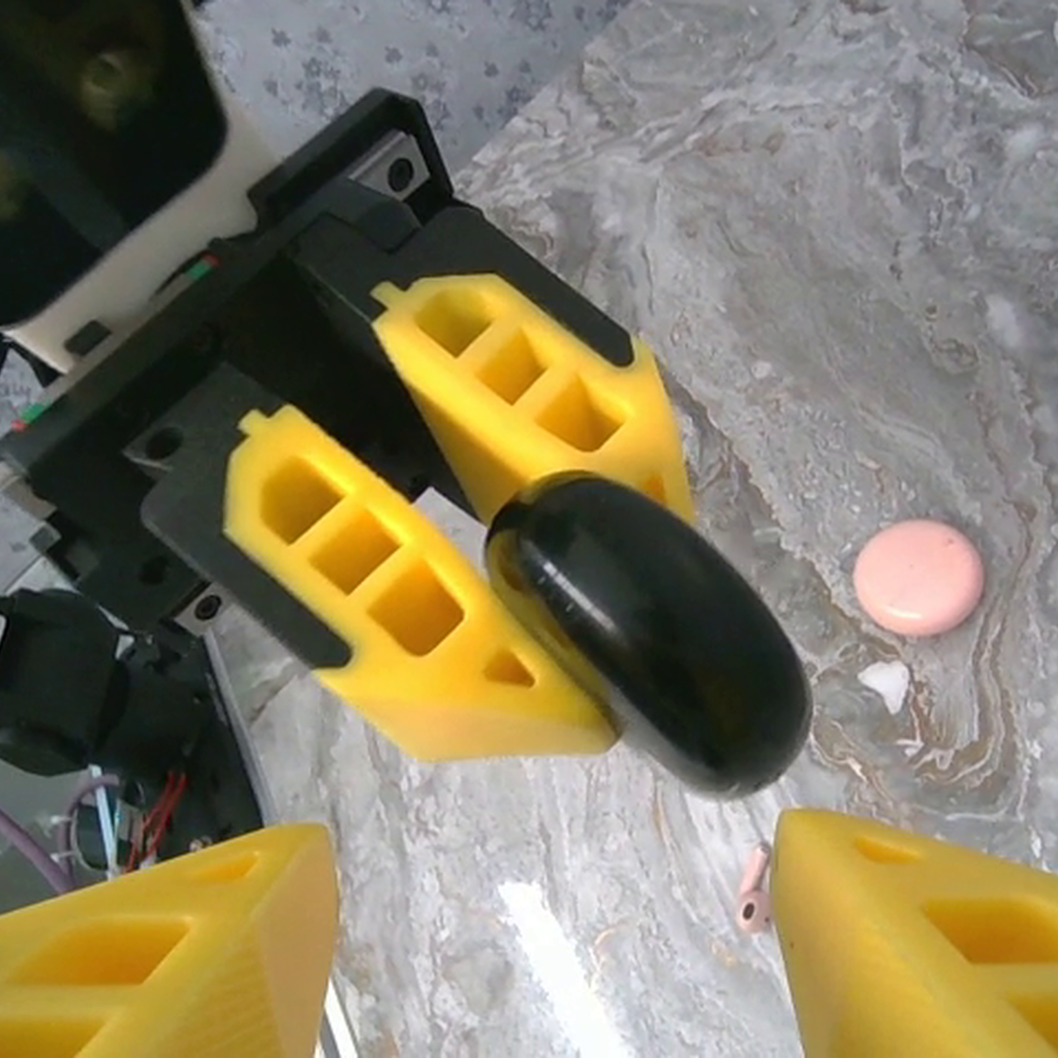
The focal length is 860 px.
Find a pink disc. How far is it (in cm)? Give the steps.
Position in the image: (920, 578)
Edges: (854, 578), (981, 578)
Apparent size = 981 - 854 = 127 px
Physical size ~ 4.8 cm
Depth = focal length * physical size / apparent size = 860 * 4.8 / 127 = 32.5 cm
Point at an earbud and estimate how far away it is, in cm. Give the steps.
Position in the image: (752, 902)
Edges: (753, 851), (753, 933)
Apparent size = 933 - 851 = 82 px
Physical size ~ 3.1 cm
Depth = focal length * physical size / apparent size = 860 * 3.1 / 82 = 32.5 cm
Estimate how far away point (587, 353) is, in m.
0.123
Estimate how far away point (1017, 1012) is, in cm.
5.6
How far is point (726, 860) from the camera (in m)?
0.353
